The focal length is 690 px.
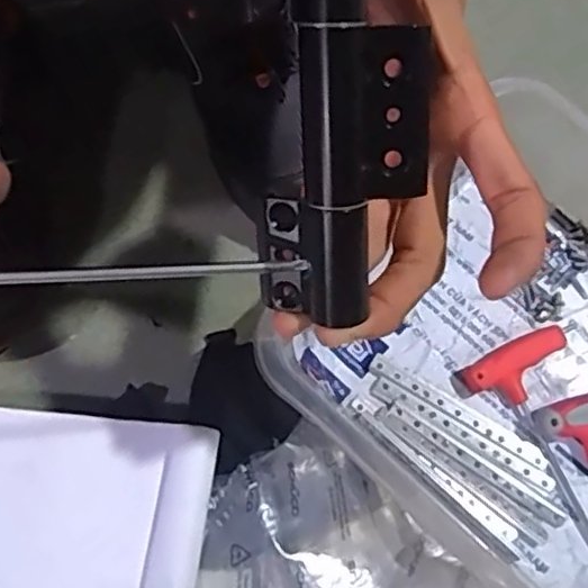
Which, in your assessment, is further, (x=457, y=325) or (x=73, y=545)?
(x=457, y=325)

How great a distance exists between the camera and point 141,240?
0.512m

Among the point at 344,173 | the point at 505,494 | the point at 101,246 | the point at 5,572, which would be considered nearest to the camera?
the point at 344,173

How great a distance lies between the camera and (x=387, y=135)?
0.708 ft

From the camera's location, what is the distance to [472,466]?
0.447 metres

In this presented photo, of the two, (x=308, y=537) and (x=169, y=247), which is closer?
(x=308, y=537)

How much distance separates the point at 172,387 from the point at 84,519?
0.114 metres

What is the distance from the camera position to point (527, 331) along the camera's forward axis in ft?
1.561

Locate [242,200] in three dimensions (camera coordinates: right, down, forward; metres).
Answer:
(-0.035, -0.066, 0.492)

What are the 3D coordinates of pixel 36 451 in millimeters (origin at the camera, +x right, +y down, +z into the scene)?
(-135, 83, 390)

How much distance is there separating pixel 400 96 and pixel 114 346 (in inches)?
12.80

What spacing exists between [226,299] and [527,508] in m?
0.245

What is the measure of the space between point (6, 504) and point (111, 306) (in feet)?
0.493

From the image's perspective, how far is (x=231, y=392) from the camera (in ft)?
1.534

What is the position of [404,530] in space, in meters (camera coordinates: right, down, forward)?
(0.067, 0.142, 0.420)

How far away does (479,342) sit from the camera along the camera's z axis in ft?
1.564

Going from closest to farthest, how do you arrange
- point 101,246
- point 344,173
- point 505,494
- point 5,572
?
point 344,173 < point 5,572 < point 505,494 < point 101,246

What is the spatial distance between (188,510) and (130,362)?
138mm

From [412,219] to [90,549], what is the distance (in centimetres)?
25.1

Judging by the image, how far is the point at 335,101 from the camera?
0.209 metres

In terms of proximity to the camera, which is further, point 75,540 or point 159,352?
point 159,352

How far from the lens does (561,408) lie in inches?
17.33

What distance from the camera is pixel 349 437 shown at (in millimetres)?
403
